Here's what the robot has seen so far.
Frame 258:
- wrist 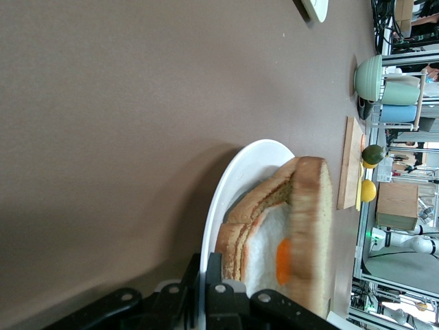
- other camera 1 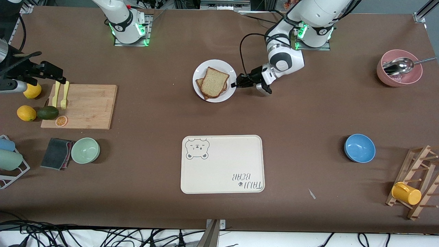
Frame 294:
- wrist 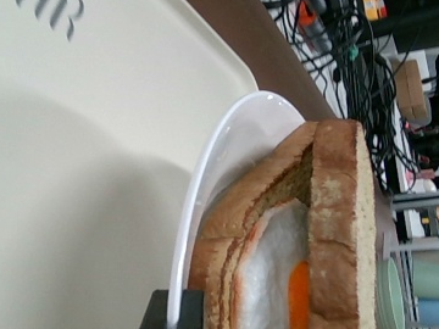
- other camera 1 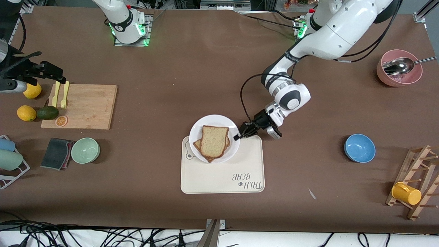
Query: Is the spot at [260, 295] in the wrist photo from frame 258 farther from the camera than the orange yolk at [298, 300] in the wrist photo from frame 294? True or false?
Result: false
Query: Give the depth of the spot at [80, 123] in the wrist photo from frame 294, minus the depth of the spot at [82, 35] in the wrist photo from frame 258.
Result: 12.8 cm
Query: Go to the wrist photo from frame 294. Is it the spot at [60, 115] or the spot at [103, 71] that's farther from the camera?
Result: the spot at [103, 71]
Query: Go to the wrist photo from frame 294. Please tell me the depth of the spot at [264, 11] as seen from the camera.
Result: about 57.3 cm
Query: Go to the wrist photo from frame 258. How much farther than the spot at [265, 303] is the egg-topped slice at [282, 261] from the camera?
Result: about 8.0 cm
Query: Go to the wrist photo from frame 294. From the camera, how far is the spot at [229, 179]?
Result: about 22.5 cm
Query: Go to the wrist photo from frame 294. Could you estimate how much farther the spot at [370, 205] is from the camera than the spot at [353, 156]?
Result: about 3.7 cm
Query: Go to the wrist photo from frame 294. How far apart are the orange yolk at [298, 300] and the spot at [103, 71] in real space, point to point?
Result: about 15.7 cm
